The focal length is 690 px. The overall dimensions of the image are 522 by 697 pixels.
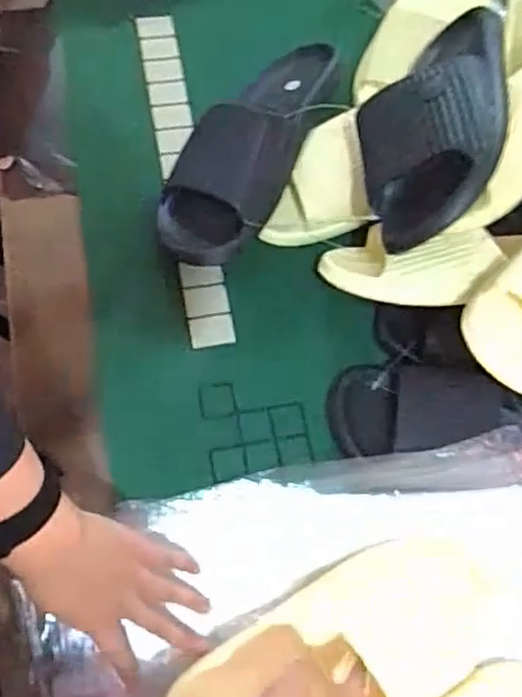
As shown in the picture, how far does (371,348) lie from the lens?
0.611 meters

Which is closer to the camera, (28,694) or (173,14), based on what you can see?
(28,694)

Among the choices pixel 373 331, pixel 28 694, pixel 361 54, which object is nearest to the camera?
pixel 28 694

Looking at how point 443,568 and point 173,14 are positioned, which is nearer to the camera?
point 443,568

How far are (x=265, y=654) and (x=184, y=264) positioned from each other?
331 mm

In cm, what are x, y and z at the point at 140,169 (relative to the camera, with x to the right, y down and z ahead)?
(-12.0, -17.8, 68.6)

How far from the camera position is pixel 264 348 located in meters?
0.618

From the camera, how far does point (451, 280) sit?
559 mm

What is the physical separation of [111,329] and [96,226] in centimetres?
11.4

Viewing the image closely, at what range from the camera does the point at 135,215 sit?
2.190 ft

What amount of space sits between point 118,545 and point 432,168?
35.5cm

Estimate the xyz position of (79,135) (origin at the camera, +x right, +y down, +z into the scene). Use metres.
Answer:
(-0.184, -0.215, 0.698)

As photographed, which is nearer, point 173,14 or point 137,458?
point 137,458

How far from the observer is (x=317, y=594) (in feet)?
1.749

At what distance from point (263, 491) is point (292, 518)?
3.2 cm

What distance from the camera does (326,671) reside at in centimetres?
49.5

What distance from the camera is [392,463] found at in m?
0.544

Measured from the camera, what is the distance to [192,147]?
2.097ft

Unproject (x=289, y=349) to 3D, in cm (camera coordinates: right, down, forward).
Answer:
(2.5, 0.2, 61.7)

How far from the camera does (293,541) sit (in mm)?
556

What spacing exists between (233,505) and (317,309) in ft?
0.630

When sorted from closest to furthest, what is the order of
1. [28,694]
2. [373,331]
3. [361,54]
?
[28,694], [373,331], [361,54]

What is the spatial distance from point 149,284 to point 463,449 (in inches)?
12.29
